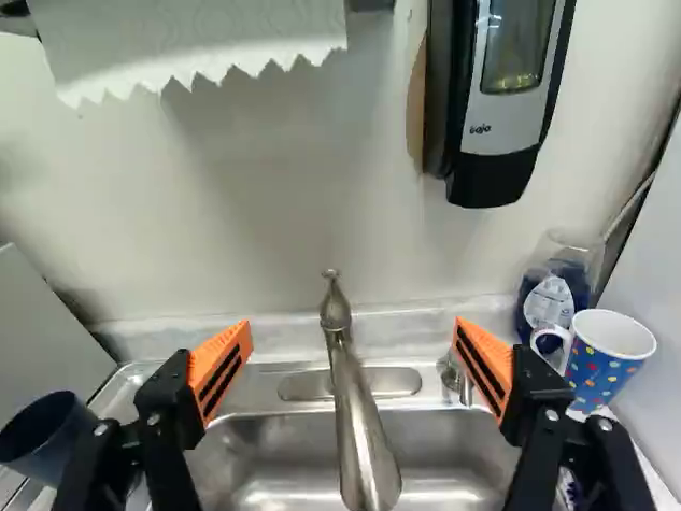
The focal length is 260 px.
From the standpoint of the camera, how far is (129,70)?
0.567 feet

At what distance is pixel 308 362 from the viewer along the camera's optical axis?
0.53m

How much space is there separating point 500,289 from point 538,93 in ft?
1.12

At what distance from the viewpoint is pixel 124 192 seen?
42.2 centimetres

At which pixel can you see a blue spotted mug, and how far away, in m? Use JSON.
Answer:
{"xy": [604, 370], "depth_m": 0.302}

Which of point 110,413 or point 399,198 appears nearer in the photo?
point 399,198

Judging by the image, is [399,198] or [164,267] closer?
[399,198]

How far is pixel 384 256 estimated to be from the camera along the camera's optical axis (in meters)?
0.45

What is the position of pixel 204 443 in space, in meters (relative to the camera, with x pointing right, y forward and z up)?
(-0.233, 0.436, -0.325)

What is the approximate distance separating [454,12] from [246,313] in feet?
1.79

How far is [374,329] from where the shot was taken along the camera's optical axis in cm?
50.4

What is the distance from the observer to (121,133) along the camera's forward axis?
377mm

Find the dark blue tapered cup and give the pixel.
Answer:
[50, 434]

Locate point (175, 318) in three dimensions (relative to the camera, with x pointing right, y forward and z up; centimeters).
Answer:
(-34.7, 55.2, -13.5)

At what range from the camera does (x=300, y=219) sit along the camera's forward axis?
0.43 metres

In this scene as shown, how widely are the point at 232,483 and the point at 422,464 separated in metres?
0.36

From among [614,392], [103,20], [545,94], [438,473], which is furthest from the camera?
[438,473]

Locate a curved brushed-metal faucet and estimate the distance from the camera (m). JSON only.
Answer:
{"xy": [362, 429], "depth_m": 0.210}

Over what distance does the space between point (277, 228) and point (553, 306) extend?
45.3cm

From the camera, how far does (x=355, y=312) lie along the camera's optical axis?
49.8 centimetres
